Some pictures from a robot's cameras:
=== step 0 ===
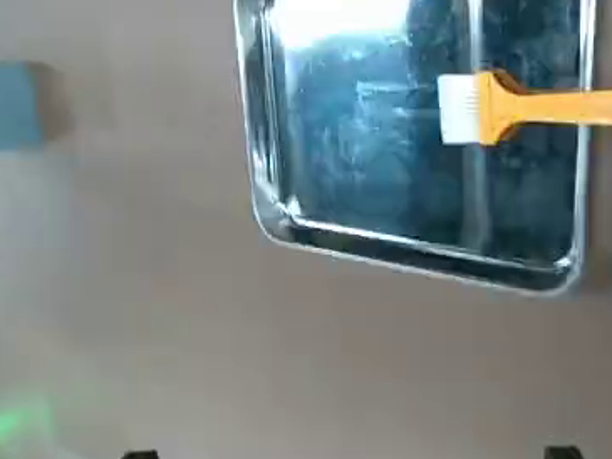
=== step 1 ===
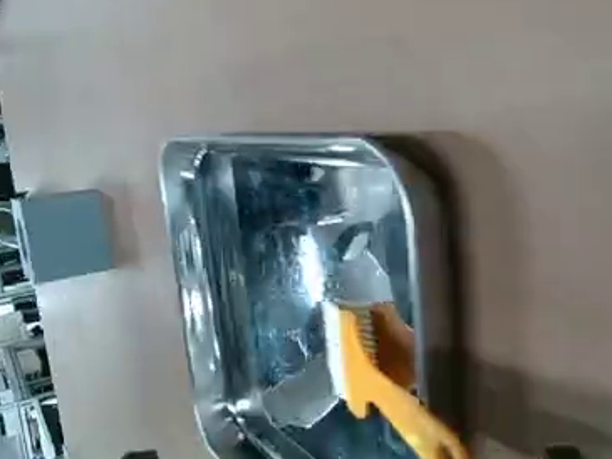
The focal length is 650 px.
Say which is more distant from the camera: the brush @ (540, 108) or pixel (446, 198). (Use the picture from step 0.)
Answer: pixel (446, 198)
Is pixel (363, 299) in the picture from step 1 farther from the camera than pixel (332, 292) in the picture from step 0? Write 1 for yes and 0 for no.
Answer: 0
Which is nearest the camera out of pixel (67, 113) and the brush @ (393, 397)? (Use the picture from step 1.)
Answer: the brush @ (393, 397)
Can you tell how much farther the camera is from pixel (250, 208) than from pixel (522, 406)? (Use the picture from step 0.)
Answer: 0.135m
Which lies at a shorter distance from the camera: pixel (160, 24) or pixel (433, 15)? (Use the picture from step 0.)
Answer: pixel (433, 15)
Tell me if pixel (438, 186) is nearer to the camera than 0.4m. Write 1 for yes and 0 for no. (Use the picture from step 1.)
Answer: 1
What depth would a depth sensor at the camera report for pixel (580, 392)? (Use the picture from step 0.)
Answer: 0.397m
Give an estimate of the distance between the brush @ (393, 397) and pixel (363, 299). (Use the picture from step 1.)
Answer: 0.058m
